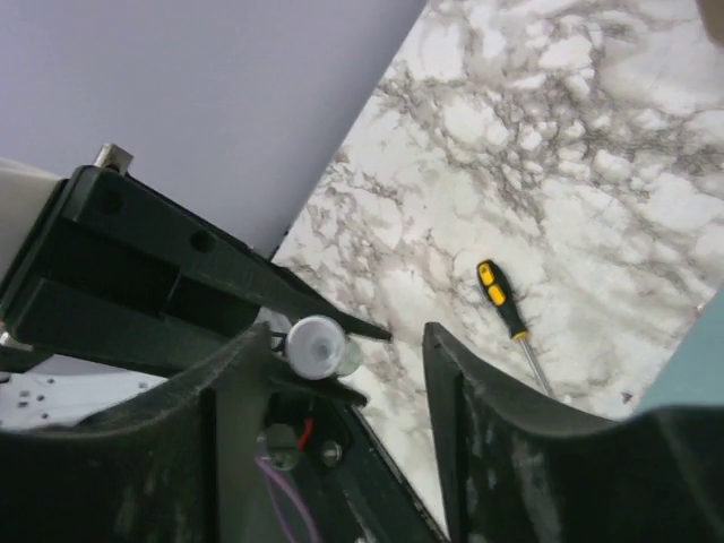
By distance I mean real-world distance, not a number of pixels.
The vector from point 354,354 to point 224,434 has a length of 7.5 cm.
The vector from point 352,60 to point 474,205 has a length of 34.1 cm.
The vector from point 558,152 to point 317,172 has a length of 41.6 cm.
From the look of it, point 317,172 is 75.0 cm from the camera.
Of point 474,205 and point 224,434, the shallower in depth is point 224,434.
From where the picture was taken, point 558,152 is about 44.1 cm away.
Looking at point 208,94 and point 354,354, the one further back is point 208,94.
